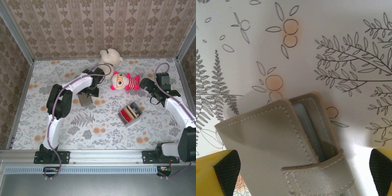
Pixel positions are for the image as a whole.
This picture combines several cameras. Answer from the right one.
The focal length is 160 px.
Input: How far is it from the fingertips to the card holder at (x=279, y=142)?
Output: approx. 17 millimeters
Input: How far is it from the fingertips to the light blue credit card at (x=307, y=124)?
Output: approx. 19 millimeters
